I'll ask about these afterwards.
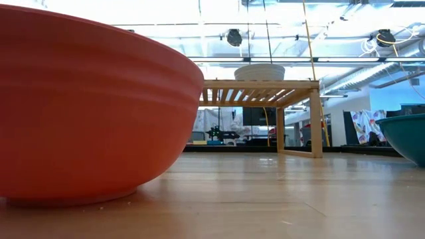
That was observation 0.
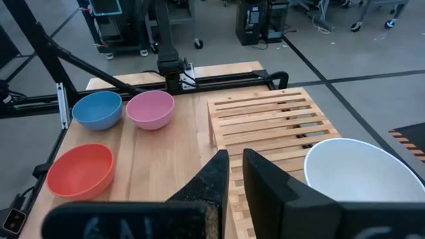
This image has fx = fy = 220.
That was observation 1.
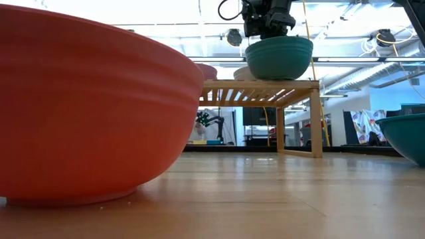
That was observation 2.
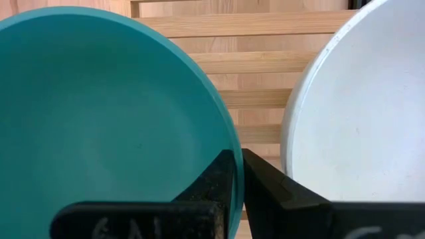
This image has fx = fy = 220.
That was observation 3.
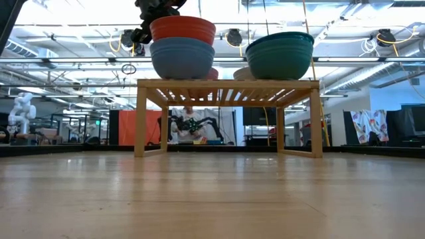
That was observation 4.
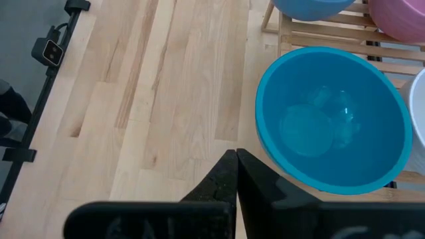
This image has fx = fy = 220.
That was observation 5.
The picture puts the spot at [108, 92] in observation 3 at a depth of 0.13 m.
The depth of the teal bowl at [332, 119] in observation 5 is 0.27 m.
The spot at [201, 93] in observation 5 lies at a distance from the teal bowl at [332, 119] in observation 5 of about 0.28 m.
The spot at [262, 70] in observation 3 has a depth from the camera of 0.16 m.
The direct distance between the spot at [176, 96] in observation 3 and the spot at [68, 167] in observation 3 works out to 0.08 m.
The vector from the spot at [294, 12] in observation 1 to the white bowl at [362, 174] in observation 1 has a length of 4.50 m.
